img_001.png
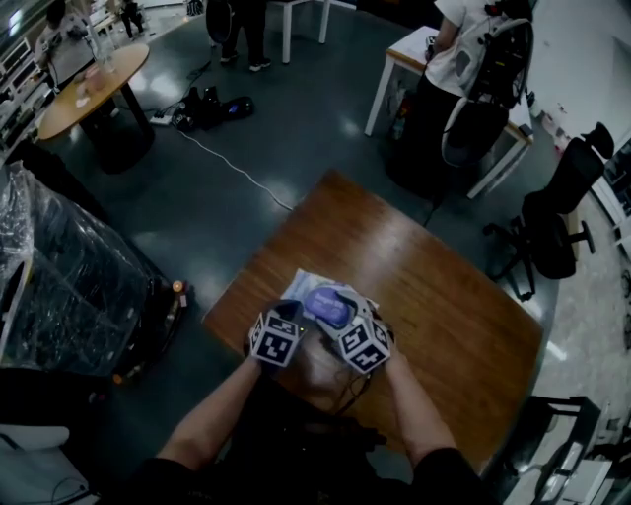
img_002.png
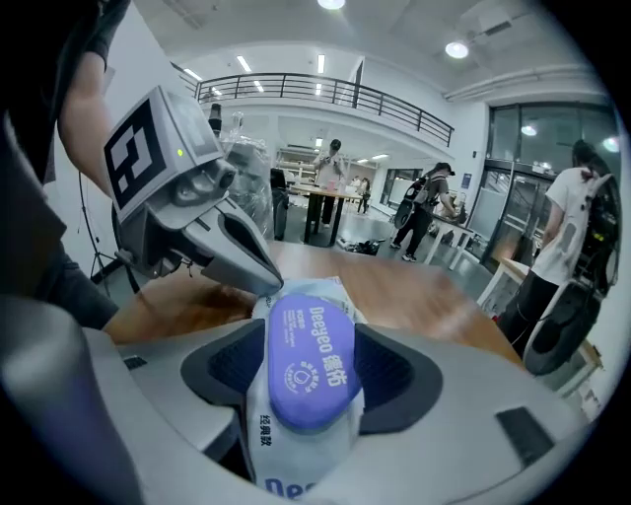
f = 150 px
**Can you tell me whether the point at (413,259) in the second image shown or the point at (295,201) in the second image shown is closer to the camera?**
the point at (413,259) in the second image shown

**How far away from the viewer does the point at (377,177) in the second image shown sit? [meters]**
5.14m

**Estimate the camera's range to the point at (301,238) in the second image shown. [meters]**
2.17m

